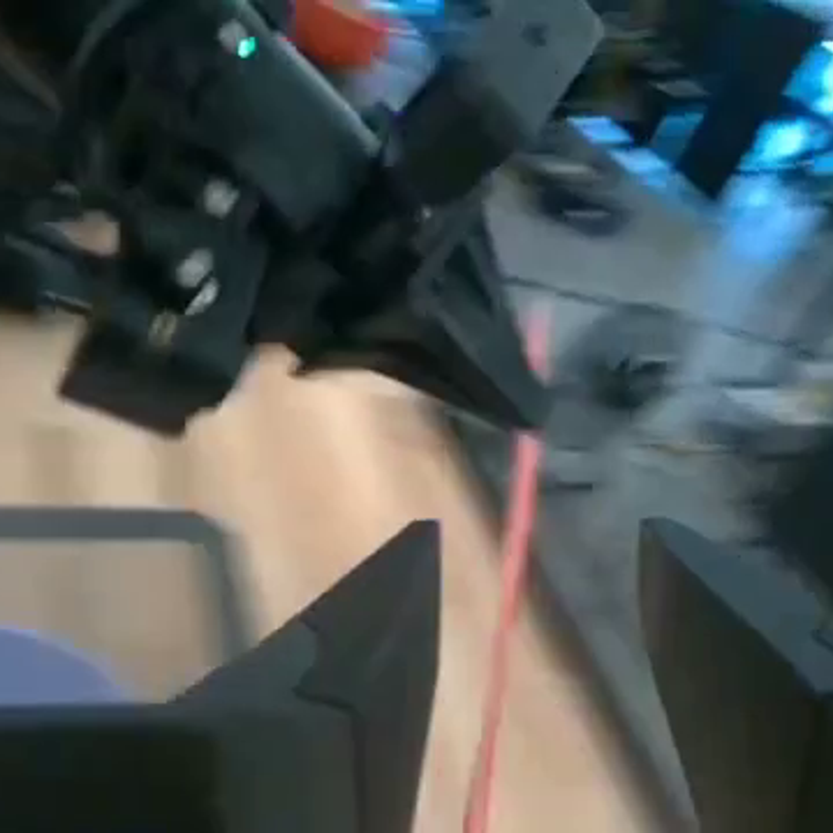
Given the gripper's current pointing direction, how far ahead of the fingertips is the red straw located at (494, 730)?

269 mm.

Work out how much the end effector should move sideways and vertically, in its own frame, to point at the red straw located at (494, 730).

Right: 1 mm, down: 285 mm.

